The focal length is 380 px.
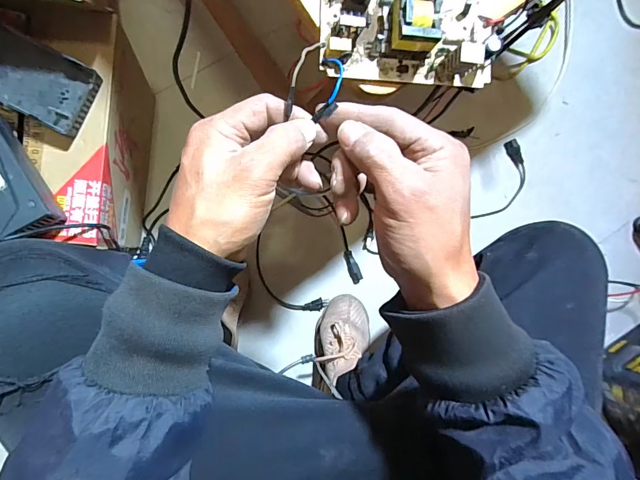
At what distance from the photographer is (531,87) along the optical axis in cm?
92.9

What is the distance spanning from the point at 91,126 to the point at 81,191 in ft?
0.281

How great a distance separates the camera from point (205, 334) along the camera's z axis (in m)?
0.235

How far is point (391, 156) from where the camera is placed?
0.230 meters

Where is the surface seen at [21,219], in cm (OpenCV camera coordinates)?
(-34.5, -2.4, 40.7)

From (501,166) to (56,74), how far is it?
0.875 m

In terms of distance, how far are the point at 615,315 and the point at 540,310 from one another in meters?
0.726

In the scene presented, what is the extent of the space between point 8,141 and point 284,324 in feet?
1.873

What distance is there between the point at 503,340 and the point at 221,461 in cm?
23.2

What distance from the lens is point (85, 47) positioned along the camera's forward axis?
0.466 m

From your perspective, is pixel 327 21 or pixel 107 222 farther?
pixel 107 222

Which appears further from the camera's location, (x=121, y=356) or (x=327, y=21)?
(x=327, y=21)

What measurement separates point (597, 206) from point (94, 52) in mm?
1085

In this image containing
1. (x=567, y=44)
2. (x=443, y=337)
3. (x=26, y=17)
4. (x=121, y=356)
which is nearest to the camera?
(x=121, y=356)

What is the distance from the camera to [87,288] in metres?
0.261

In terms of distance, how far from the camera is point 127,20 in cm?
75.2

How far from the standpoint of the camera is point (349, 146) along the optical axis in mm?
247

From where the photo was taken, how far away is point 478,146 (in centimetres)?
89.3

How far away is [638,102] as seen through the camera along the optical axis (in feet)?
3.190

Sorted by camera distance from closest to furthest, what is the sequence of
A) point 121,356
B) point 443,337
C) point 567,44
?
1. point 121,356
2. point 443,337
3. point 567,44

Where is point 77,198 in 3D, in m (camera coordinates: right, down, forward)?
(-0.320, -0.055, 0.471)

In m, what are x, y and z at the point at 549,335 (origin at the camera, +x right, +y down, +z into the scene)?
(0.250, 0.105, 0.446)

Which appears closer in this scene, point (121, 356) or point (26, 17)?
point (121, 356)
